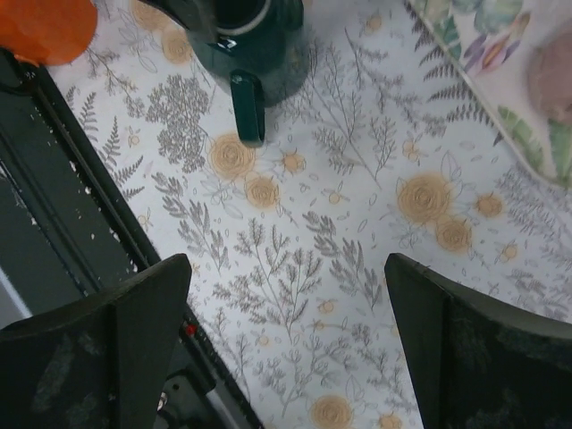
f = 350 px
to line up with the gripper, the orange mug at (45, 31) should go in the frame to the right.
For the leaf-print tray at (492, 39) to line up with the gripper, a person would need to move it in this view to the left.
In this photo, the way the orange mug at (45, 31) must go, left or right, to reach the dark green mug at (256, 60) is right.
